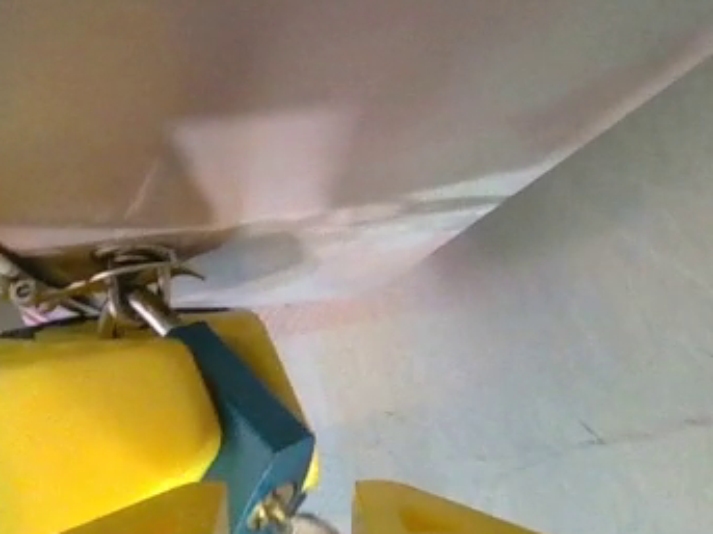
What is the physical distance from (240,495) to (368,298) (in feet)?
0.70

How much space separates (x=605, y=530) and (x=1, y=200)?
147 mm

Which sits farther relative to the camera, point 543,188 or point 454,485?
point 454,485

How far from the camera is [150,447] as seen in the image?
10.3 centimetres

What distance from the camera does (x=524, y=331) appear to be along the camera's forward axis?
0.20 m

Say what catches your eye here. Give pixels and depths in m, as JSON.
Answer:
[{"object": "metal hasp", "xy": [129, 279], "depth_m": 0.116}, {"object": "small teal padlock", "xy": [250, 420], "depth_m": 0.105}]

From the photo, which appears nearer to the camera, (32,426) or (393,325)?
(32,426)

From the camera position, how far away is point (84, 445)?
103mm

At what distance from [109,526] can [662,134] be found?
0.353ft

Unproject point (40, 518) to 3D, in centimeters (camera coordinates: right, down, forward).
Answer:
(-4.0, 3.2, 10.2)

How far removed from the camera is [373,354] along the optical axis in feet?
1.06

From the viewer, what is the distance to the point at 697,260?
0.453 feet

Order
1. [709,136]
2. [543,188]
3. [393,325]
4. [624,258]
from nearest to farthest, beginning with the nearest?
[709,136]
[624,258]
[543,188]
[393,325]

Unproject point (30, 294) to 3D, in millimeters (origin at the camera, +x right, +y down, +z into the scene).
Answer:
(-49, 4, 118)

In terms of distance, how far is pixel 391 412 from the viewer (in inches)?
12.36

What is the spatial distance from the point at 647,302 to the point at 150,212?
0.10m

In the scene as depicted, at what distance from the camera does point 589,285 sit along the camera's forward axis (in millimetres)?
170

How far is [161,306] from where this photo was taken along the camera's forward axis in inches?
4.60
